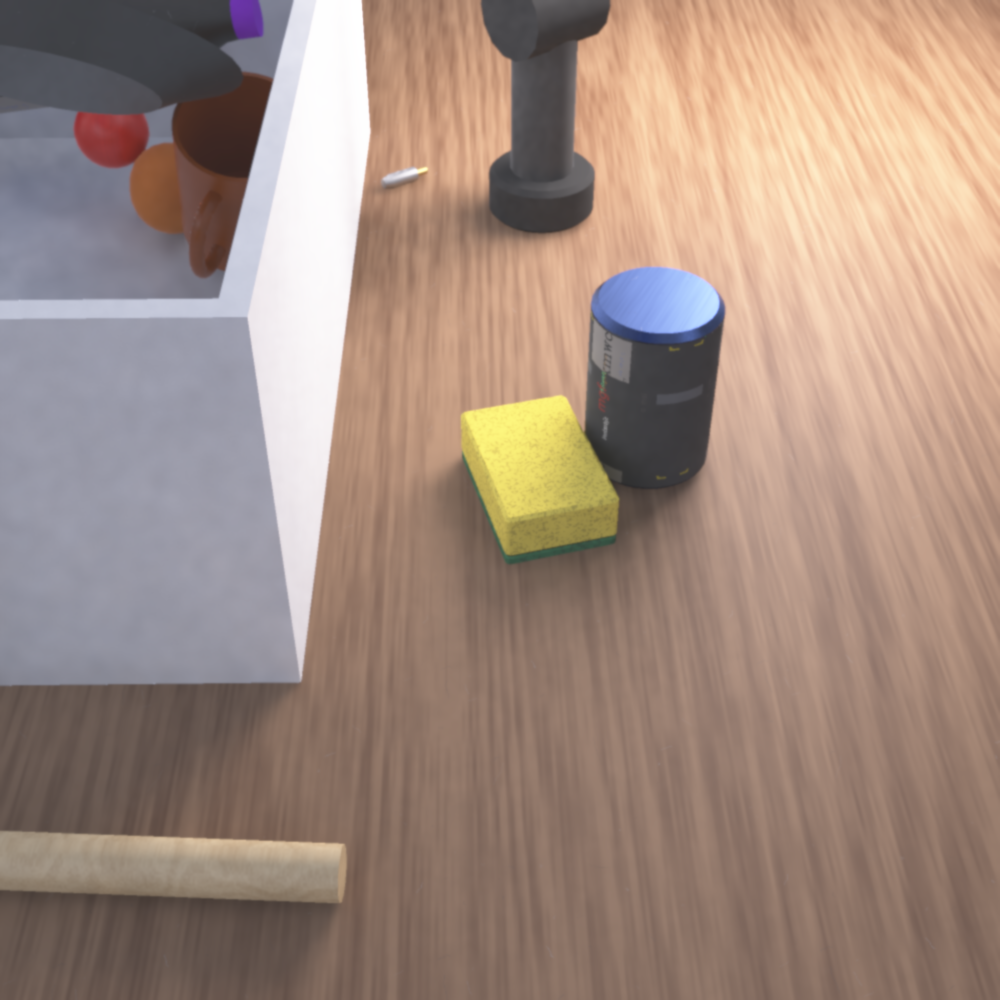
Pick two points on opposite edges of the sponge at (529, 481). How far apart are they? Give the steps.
True size ≈ 7.0 cm
Opposite edges: (480, 502), (595, 455)
Size in pixels = sqrt((595 - 480)^2 + (502 - 455)^2) = 124 px
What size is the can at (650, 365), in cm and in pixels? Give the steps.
True size ≈ 12.6 cm
Opposite edges: (635, 487), (663, 267)
Size in pixels = sqrt((663 - 635)^2 + (487 - 267)^2) = 222 px
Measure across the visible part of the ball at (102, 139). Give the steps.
True size ≈ 4.9 cm
Opposite edges: (75, 139), (147, 141)
Size in pixels = sqrt((147 - 75)^2 + (141 - 139)^2) = 72 px
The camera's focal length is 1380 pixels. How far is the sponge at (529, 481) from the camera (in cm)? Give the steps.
Distance from the camera = focal length * true size / size in pixels = 1380 * 7.0 / 124 = 77.9 cm
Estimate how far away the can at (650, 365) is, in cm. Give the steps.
Distance from the camera = focal length * true size / size in pixels = 1380 * 12.6 / 222 = 78.3 cm
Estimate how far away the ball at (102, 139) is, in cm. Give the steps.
Distance from the camera = focal length * true size / size in pixels = 1380 * 4.9 / 72 = 93.9 cm
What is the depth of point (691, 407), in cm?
76.7
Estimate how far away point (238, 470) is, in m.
0.602
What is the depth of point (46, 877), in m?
0.588
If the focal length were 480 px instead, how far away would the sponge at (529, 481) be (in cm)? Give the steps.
Distance from the camera = focal length * true size / size in pixels = 480 * 7.0 / 124 = 27.1 cm
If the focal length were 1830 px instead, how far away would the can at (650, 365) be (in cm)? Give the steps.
Distance from the camera = focal length * true size / size in pixels = 1830 * 12.6 / 222 = 103.9 cm
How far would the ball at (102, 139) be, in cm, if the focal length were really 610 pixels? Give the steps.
Distance from the camera = focal length * true size / size in pixels = 610 * 4.9 / 72 = 41.5 cm
